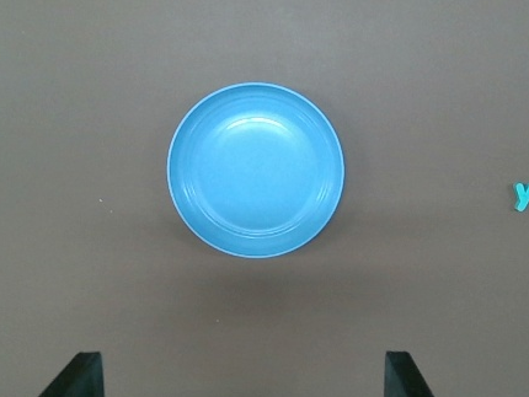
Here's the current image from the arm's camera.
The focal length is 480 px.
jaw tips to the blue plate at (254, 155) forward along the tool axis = 389 mm
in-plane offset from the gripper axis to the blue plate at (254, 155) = 15 mm to the left; 59 mm up
